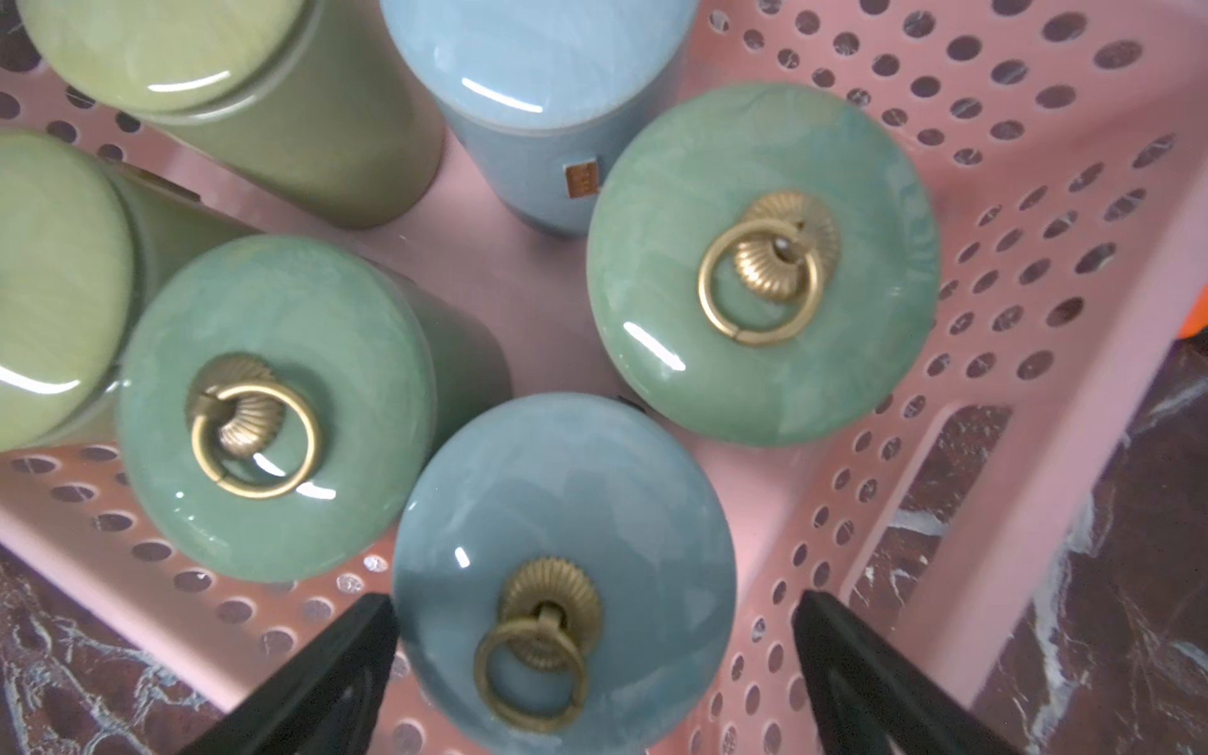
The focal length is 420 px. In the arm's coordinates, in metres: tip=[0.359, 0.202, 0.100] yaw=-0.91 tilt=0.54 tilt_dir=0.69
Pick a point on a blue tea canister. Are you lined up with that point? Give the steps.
Blue tea canister: at (561, 523)
Where the gripper would land: (596, 613)
Offset right in the picture ≈ -0.008 m
Offset up in the picture ≈ 0.020 m
Picture right, in the arm's axes = (cos(yaw), sin(yaw)) = (cos(-0.91), sin(-0.91)) = (0.614, -0.790)
Picture up, in the arm's axes = (-sin(yaw), cos(yaw)) = (0.790, 0.614)
Move = offset right × picture right + offset up × picture up = -0.008 × (0.614, -0.790) + 0.020 × (0.790, 0.614) = (0.011, 0.019) m
Goal = tip + move = (0.359, 0.202) + (0.011, 0.019) = (0.370, 0.221) m
Distance to move = √(0.011² + 0.019²) = 0.022 m
Lined up (within 0.02 m)? 0.022 ≥ 0.02, so no
